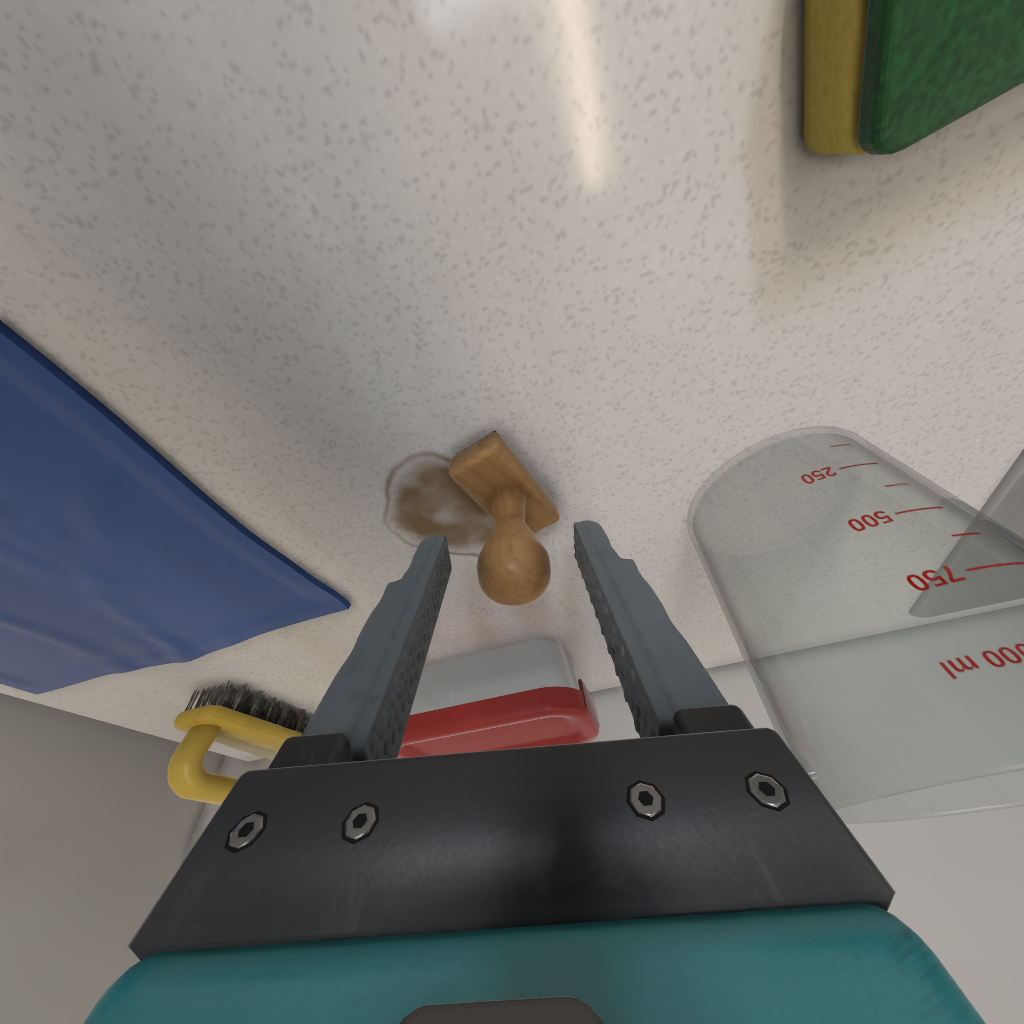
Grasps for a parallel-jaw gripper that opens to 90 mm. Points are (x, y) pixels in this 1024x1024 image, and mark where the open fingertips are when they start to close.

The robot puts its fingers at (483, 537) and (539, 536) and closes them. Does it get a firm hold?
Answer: No

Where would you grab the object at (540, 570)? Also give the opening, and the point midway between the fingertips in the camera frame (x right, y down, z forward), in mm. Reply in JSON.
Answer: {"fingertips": [[469, 563], [563, 516]], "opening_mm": 51, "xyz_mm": [1, 13, 171]}

